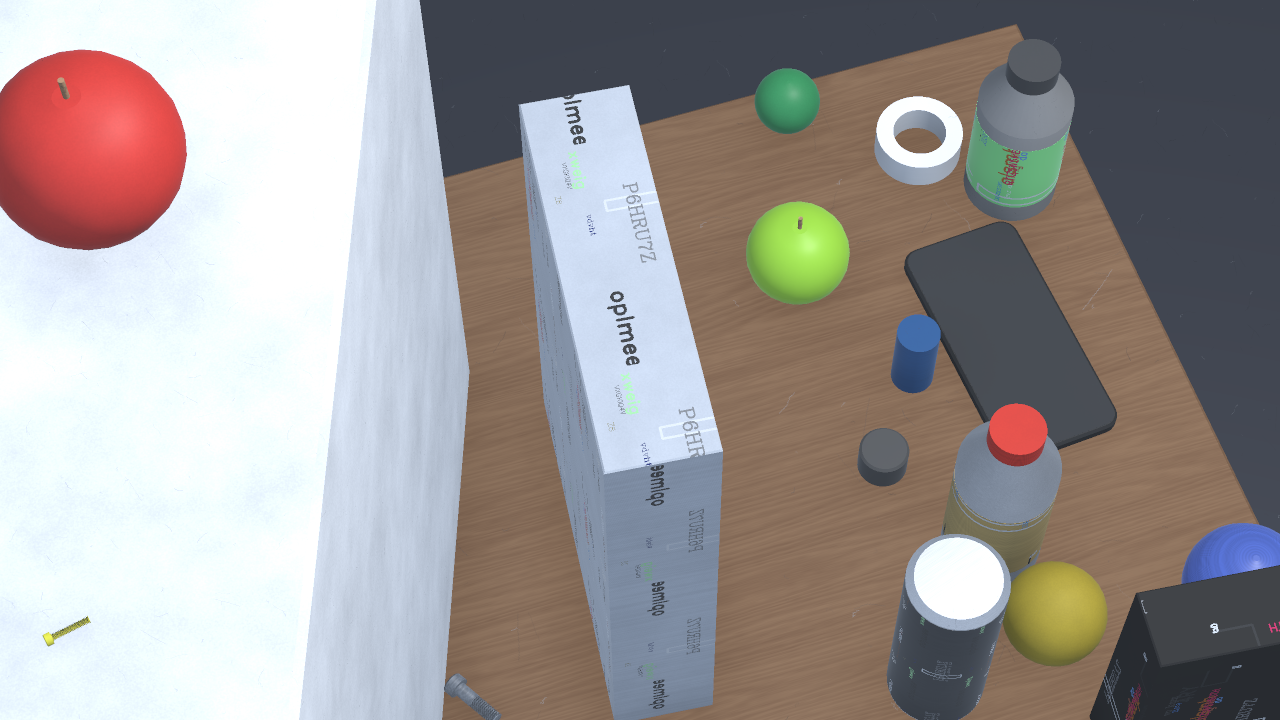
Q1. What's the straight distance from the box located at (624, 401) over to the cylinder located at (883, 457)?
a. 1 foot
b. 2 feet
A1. a.

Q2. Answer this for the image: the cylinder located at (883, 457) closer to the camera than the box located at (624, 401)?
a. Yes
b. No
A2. b.

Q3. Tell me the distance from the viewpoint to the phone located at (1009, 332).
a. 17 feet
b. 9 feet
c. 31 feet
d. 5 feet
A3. d.

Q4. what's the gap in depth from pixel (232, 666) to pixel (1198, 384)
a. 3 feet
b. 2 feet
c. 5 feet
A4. c.

